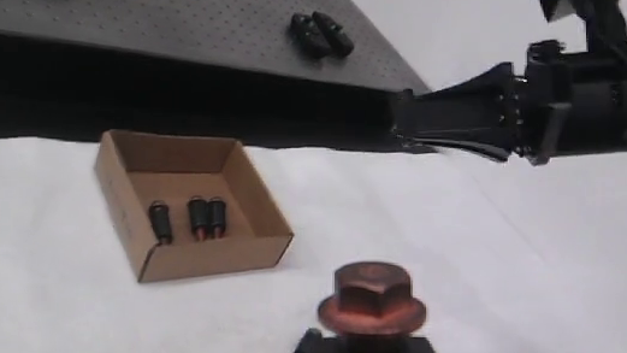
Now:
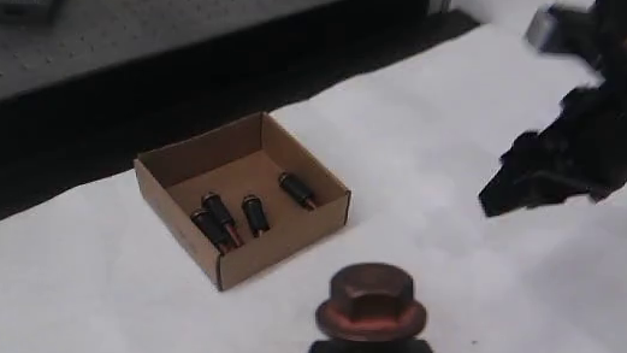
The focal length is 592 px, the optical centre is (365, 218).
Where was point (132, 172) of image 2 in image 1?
[92, 145]
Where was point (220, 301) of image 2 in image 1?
[138, 293]
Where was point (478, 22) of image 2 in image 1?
[433, 150]
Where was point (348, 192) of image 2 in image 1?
[291, 234]
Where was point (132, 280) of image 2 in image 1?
[57, 239]
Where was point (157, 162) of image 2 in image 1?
[124, 143]
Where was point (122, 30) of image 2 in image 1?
[132, 24]
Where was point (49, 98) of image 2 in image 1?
[41, 50]
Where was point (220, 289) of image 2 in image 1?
[140, 281]
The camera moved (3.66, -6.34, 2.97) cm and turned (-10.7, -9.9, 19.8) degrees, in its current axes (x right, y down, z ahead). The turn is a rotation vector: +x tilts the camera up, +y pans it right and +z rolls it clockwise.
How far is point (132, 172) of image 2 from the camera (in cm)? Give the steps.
Match in image 1: (92, 145)
Lens distortion: small
With the camera's turn undone = (92, 145) rotated by (10.7, 9.9, -19.8) degrees = (175, 117)
Shift in y = 117 - 172 = -55 px
Pixels from centre = 117 - 218 = -101 px
Depth = (focal length · move down - pixels from centre · move ahead) / shift = (592 · (-6.34) - (-101) · 2.97) / (-55) = (-3753.28 - (-299.97)) / (-55) = -3453.31 / (-55) = 62.8 cm
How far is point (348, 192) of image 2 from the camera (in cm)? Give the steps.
Match in image 1: (291, 234)
Lens distortion: small
With the camera's turn undone = (291, 234) rotated by (10.7, 9.9, -19.8) degrees = (382, 132)
Shift in y = 132 - 192 = -60 px
Pixels from centre = 132 - 218 = -86 px
Depth = (focal length · move down - pixels from centre · move ahead) / shift = (592 · (-6.34) - (-86) · 2.97) / (-60) = (-3753.28 - (-255.42)) / (-60) = -3497.86 / (-60) = 58.3 cm
